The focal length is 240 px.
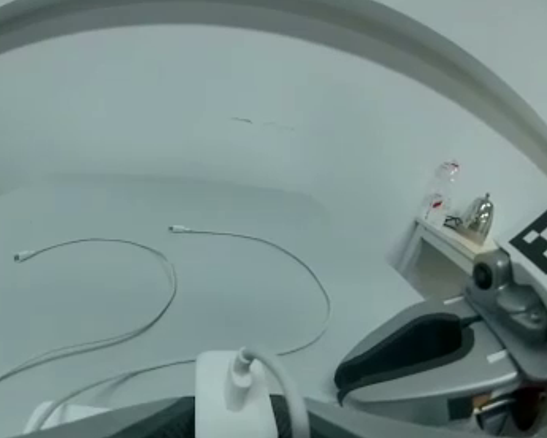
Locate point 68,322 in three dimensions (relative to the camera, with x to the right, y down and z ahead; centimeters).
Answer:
(-19.2, 8.8, 16.0)

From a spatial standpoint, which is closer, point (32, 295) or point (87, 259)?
point (32, 295)

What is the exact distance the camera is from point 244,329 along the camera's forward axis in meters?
0.22

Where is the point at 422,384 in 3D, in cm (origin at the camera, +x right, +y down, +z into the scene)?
(8.8, 8.5, 10.4)

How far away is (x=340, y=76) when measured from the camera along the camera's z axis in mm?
924

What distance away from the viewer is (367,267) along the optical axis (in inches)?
17.10

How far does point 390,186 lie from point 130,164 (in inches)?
44.23

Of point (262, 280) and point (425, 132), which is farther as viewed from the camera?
point (425, 132)

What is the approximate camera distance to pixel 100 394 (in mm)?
110

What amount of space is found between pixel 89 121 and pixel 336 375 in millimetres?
1187

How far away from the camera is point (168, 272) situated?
0.922ft

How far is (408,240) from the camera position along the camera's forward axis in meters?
1.17

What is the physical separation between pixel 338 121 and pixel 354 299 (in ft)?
2.75

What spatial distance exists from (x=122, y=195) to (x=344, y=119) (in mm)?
854

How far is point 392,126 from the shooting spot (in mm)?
1003

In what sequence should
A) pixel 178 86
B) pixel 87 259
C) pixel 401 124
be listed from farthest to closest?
pixel 401 124 > pixel 178 86 > pixel 87 259

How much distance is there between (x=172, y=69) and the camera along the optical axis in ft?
2.76
